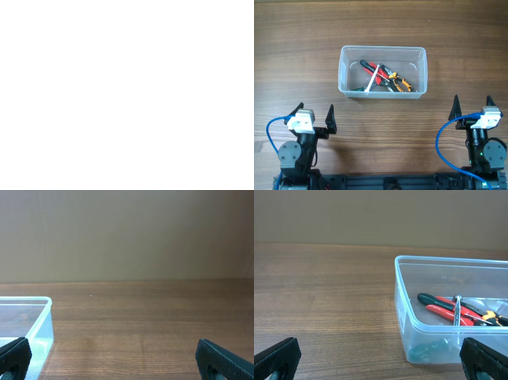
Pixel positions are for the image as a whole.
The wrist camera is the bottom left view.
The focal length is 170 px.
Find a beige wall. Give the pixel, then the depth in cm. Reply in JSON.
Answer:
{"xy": [115, 232], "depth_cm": 56.4}

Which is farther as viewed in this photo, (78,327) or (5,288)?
(5,288)

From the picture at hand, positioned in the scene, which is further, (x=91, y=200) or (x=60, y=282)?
(x=60, y=282)

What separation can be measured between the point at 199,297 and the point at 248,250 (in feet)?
0.92

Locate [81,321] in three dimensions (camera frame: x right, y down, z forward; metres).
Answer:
(-0.113, 0.090, 0.414)

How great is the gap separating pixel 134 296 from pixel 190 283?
0.23 m

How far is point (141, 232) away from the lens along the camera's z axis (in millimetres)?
570

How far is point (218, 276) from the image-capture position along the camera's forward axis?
0.67 metres

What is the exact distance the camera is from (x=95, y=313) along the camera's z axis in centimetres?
44.6

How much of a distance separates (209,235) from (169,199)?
18.5 centimetres

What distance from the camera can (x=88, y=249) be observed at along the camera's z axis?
0.58 meters

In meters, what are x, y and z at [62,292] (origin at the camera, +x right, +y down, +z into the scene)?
(-0.212, 0.025, 0.546)

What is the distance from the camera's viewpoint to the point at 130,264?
0.61 meters

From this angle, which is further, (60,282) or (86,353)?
(60,282)

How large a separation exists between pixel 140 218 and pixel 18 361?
0.54 meters

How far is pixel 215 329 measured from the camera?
404mm

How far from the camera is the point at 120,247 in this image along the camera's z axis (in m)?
0.59

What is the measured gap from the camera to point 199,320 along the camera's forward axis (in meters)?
0.43
